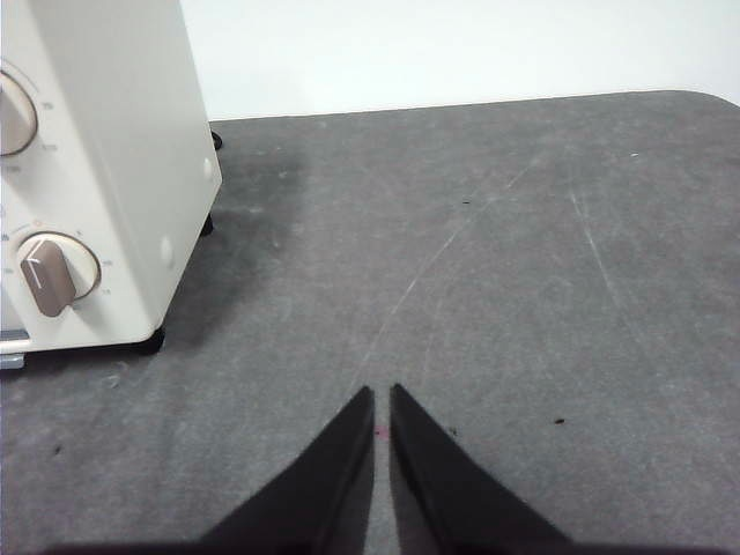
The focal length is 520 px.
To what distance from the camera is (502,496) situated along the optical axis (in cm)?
7.5

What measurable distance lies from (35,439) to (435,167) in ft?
1.281

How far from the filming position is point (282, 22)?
606 mm

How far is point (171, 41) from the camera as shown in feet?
1.068

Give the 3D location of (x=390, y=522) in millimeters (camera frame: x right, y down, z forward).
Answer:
(4, 101, 214)

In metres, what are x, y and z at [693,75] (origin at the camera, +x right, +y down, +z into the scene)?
(0.393, -0.251, 0.654)

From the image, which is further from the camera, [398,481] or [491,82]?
[491,82]

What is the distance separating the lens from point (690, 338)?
11.60 inches

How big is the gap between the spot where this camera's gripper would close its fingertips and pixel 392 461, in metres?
0.015

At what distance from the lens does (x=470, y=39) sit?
0.624 meters

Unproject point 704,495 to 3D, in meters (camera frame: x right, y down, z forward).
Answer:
(0.136, 0.092, 0.217)

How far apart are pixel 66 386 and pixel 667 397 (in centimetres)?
31.7

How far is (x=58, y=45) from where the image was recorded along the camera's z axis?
204 mm

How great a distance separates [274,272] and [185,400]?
0.402 feet

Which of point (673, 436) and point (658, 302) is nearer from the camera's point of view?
point (673, 436)

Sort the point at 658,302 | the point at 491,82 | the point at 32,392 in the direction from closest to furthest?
the point at 32,392 < the point at 658,302 < the point at 491,82

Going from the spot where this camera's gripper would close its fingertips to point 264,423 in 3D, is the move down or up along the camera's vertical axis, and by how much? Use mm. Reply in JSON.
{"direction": "down", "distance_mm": 44}

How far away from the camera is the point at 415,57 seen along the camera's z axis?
63.4 centimetres

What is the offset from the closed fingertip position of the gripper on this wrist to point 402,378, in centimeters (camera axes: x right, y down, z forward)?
(1.2, 2.6, 15.8)

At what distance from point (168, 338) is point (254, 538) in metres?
0.275

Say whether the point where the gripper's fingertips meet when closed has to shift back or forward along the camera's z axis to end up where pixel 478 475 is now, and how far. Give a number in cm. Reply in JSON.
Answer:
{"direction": "back", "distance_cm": 4.2}

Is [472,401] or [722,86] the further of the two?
[722,86]

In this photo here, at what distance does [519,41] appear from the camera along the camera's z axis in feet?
2.057

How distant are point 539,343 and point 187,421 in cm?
19.4

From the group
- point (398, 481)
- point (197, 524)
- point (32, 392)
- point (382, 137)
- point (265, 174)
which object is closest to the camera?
point (398, 481)

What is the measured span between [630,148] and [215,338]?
0.440 meters

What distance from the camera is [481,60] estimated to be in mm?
638
